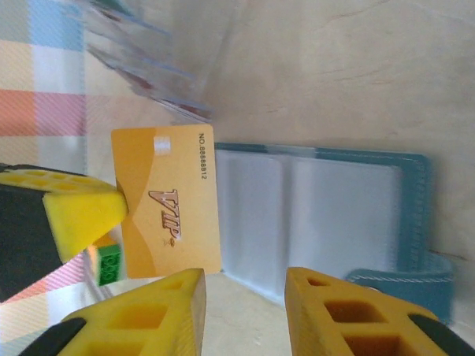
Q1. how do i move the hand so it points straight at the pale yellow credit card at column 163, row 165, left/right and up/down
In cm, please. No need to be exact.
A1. left by 4 cm, up by 0 cm

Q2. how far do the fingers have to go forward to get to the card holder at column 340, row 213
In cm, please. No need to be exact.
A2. 6 cm

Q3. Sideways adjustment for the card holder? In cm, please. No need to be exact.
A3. right by 5 cm

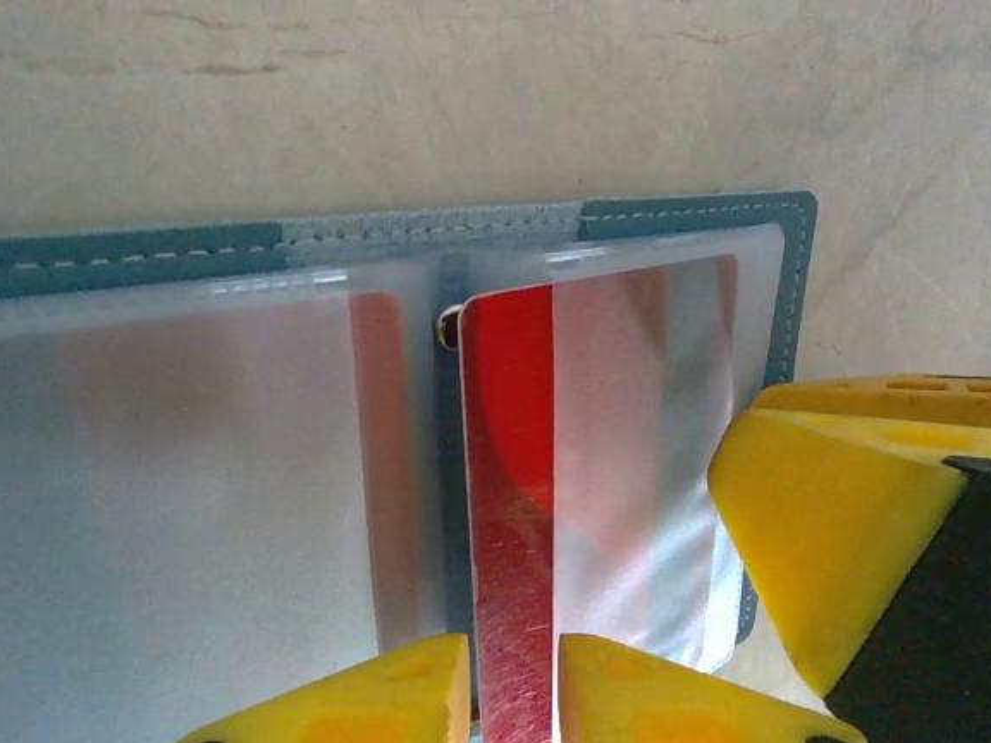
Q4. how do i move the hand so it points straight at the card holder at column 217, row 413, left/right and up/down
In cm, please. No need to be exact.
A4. left by 3 cm, up by 4 cm

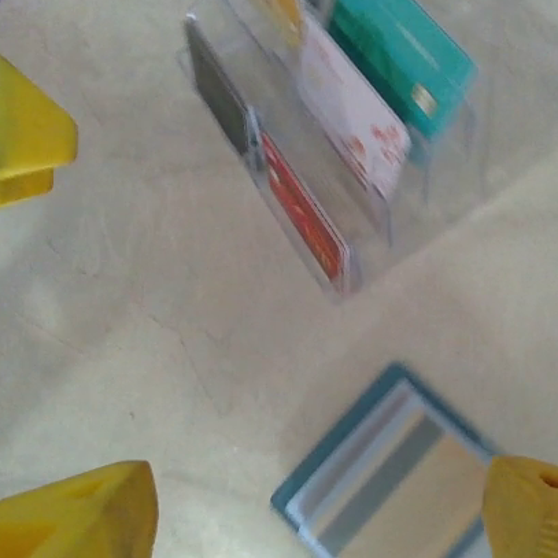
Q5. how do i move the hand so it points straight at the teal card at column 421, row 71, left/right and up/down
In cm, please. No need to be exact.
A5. right by 4 cm, up by 5 cm

